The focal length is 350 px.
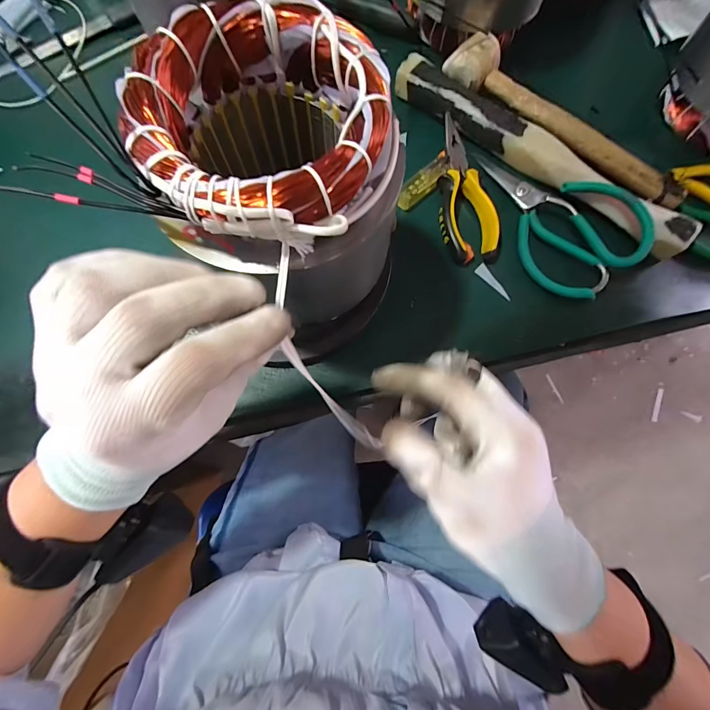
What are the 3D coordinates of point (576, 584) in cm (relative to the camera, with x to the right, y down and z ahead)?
(12.1, 12.6, 19.2)

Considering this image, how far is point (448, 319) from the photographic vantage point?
0.322 meters

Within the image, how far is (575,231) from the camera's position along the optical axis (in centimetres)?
33.2

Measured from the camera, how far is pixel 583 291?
1.035 ft

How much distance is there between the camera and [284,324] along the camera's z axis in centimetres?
16.3

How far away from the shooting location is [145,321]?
0.127 meters

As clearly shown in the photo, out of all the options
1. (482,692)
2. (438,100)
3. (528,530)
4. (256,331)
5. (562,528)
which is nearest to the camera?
(256,331)

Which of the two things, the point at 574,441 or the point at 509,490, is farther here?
the point at 574,441

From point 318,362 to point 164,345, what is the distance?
0.181 meters

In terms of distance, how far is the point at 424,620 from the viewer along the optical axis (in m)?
0.293

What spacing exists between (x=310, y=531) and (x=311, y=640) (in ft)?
0.476

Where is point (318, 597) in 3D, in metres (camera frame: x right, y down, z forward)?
(-0.030, 0.201, 0.291)

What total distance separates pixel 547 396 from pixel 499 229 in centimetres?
94.7

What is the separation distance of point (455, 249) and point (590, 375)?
42.77 inches

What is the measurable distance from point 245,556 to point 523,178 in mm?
518

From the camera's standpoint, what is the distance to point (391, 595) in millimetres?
285

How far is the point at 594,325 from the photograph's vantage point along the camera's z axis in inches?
12.92

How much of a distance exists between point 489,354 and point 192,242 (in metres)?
0.249

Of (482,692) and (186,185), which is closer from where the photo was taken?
(186,185)

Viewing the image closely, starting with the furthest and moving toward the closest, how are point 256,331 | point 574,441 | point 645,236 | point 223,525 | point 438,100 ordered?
1. point 574,441
2. point 223,525
3. point 438,100
4. point 645,236
5. point 256,331

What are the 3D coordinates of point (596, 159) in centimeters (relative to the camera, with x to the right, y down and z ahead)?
(23.8, -19.3, 34.6)

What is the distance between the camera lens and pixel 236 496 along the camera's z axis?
0.470 metres

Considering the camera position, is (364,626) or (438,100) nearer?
(364,626)
